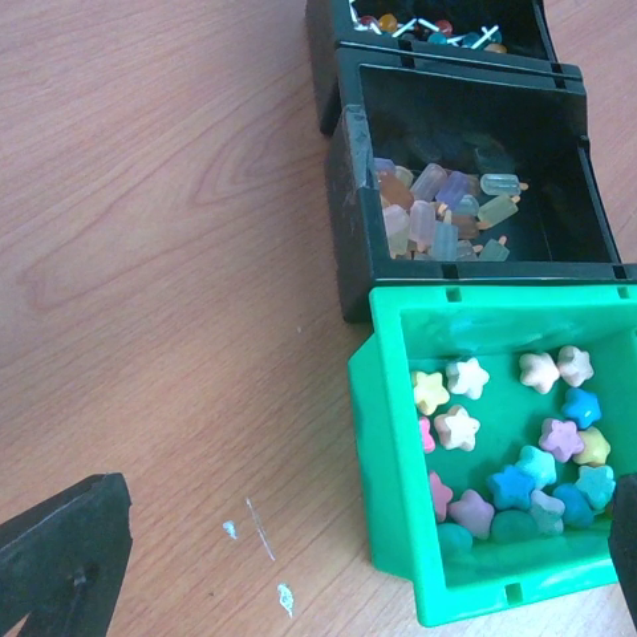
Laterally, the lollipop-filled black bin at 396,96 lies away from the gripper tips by 13mm right.
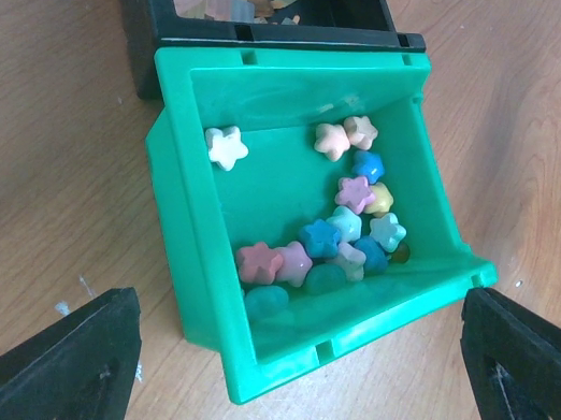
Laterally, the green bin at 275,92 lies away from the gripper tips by 12mm left.
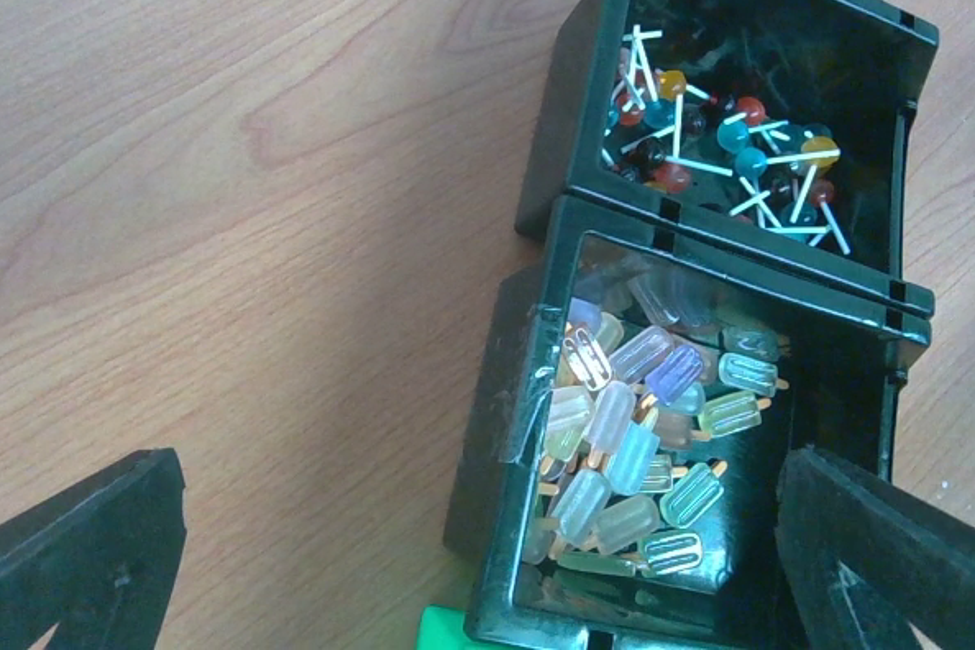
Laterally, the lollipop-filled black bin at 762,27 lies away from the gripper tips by 116mm right.
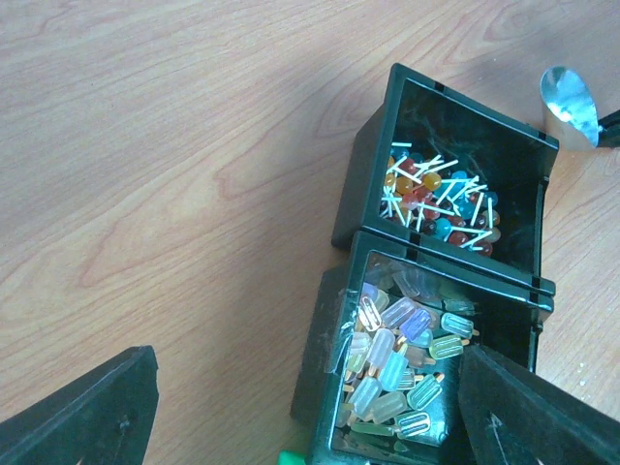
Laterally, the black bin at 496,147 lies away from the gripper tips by 144mm right.
